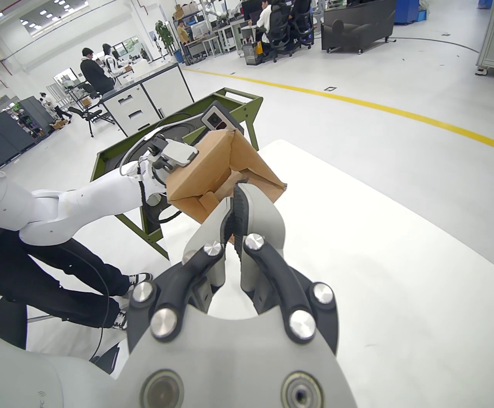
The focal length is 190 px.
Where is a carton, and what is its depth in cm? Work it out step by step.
Pixel: (227, 159)
Endpoints: (191, 217), (256, 152)
Size in pixels = √((256 - 191)² + (217 - 152)²) = 92 px
Real size ≈ 8.8 cm
Depth = focal length × real size / size in pixels = 190 × 8.8 / 92 = 18.2 cm
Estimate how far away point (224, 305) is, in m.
0.432
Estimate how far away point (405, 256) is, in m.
0.364
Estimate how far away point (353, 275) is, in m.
0.379
